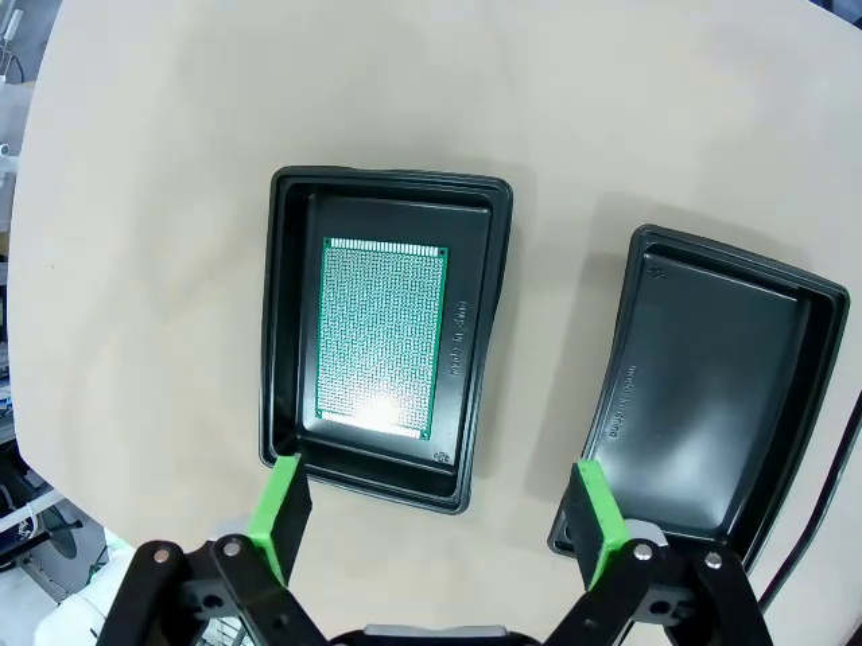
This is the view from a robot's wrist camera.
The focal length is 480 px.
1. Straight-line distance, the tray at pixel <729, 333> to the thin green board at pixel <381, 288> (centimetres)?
roughly 20.9 centimetres
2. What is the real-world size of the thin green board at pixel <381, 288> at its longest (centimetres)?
roughly 11.9 centimetres
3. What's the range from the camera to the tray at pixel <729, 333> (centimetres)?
roughly 24.2 centimetres
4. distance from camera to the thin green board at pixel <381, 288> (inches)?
roughly 11.4 inches
